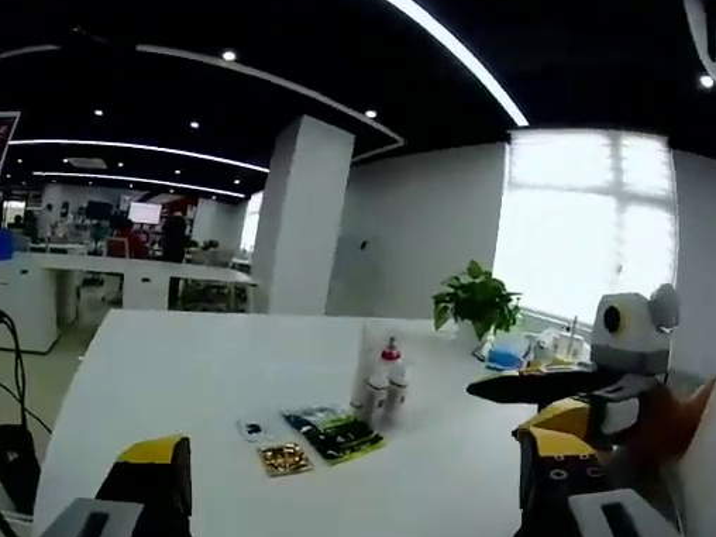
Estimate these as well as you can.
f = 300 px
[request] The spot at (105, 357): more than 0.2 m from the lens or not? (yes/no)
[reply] Yes
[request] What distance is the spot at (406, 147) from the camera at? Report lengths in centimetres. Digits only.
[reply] 350.3
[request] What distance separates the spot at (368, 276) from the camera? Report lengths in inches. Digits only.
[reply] 142.4
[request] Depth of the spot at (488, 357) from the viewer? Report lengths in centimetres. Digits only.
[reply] 92.8
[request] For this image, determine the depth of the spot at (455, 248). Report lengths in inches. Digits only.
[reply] 111.7
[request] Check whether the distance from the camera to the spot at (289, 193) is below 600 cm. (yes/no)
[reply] Yes
